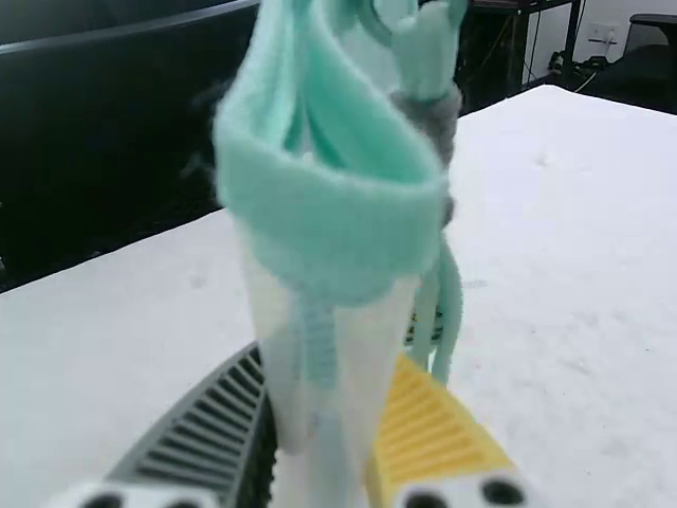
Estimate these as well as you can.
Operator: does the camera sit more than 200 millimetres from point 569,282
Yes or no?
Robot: Yes.
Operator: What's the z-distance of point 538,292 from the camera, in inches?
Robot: 14.4 inches.
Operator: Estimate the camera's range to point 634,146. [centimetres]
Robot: 56.1 centimetres.
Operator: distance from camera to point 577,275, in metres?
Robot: 0.376 metres.
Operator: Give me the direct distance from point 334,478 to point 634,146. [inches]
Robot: 23.8 inches.
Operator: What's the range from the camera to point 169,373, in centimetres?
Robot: 33.9 centimetres.
